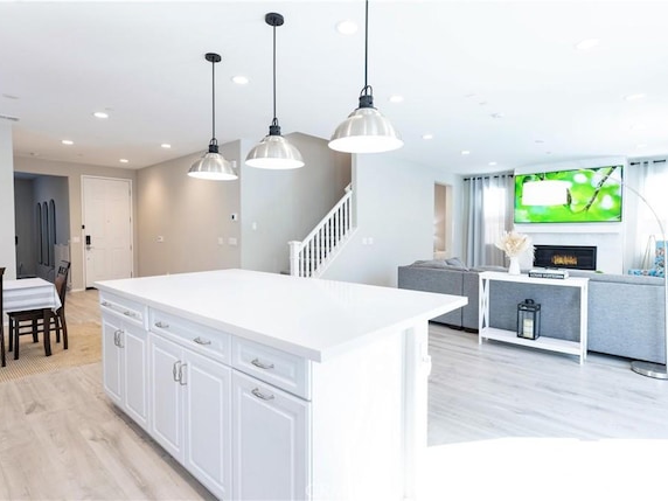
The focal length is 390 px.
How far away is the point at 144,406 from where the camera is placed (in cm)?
223

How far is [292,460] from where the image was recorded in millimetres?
1365

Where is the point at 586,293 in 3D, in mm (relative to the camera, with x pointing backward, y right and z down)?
(-3789, 2455, 419)

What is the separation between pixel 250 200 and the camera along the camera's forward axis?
19.5 feet

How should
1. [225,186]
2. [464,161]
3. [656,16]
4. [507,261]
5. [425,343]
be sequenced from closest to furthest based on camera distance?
[425,343], [656,16], [225,186], [464,161], [507,261]

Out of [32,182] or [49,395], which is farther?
[32,182]

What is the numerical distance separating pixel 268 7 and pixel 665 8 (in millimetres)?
2503

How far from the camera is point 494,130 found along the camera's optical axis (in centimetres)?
538

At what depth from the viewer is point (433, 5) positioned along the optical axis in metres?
2.43

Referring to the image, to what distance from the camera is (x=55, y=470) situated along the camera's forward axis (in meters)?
2.04

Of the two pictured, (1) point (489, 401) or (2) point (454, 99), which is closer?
(1) point (489, 401)

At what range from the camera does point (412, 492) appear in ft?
5.84

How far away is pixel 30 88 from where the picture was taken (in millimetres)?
3764

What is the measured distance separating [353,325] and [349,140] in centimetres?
102

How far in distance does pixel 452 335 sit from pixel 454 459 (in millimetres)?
2668

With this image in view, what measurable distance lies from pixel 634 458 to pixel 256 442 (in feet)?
7.00

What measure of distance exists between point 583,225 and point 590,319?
4.35 meters

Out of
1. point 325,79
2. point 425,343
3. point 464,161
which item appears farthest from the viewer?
point 464,161

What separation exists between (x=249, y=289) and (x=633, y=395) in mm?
3024

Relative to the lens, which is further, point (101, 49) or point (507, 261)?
point (507, 261)

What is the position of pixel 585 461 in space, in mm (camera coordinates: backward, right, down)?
(-2142, 1382, 1161)

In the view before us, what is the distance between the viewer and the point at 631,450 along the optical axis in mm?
2252

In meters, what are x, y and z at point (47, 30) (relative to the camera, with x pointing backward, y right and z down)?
(-2.69, -2.01, -1.54)
